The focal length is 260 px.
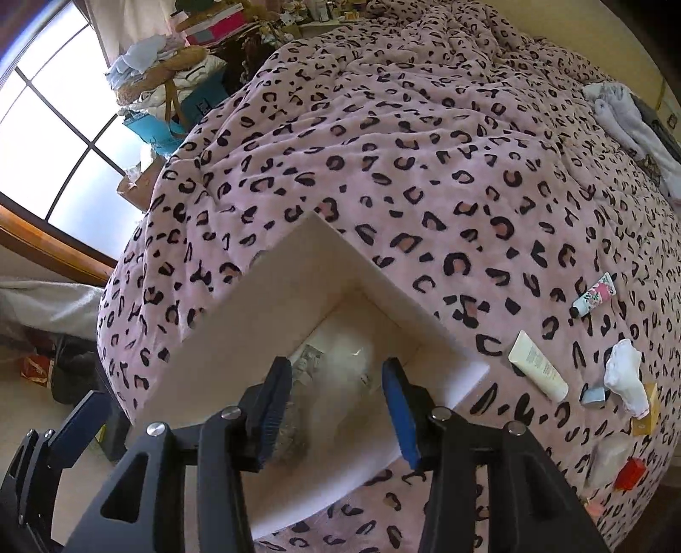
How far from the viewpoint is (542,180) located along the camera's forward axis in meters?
0.292

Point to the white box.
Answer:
(298, 272)

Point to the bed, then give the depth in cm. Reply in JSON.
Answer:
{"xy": [426, 149], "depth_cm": 35.3}

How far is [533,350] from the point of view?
234mm

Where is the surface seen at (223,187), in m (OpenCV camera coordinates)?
(-0.193, -0.183, 0.396)

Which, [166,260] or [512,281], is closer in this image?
[512,281]

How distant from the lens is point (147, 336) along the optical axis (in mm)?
343

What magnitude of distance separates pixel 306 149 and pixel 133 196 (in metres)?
0.912

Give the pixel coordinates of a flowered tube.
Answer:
[594, 295]

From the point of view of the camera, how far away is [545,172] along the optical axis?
289mm

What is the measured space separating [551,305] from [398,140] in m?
0.335

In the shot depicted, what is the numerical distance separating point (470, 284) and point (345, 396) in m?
0.191

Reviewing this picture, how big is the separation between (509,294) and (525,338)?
58 millimetres

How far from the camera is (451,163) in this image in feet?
1.104

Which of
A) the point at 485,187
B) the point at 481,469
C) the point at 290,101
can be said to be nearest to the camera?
the point at 481,469

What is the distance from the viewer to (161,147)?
0.824 m

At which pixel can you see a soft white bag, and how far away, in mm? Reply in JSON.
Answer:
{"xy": [346, 362], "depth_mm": 267}

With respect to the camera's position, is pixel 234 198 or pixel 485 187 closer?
pixel 485 187

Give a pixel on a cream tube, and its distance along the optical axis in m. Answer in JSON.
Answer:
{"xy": [539, 366], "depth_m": 0.224}

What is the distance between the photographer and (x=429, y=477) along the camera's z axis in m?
0.239

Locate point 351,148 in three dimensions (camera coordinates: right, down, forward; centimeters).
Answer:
(2.6, -22.8, 36.5)

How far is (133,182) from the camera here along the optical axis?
777mm
